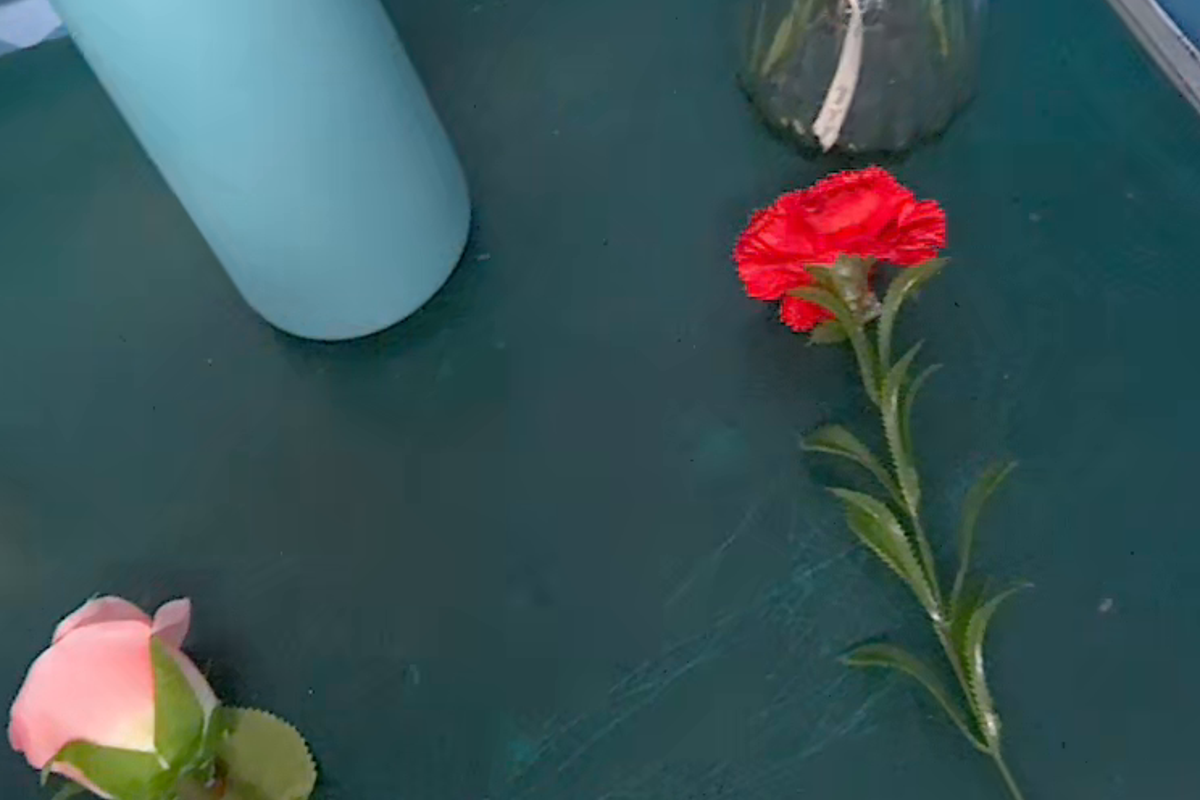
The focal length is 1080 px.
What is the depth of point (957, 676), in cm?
34.3
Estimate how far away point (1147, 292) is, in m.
0.419
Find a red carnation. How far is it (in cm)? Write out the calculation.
Location: (860, 215)
Edge pixels: (747, 292), (912, 194)
Span in the image = √((912 - 747)² + (292 - 194)²) = 192 px
True span ≈ 6.8 cm
Distance = focal length × true span / span in the image = 1080 × 6.8 / 192 = 38.2 cm
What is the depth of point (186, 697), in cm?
34.3
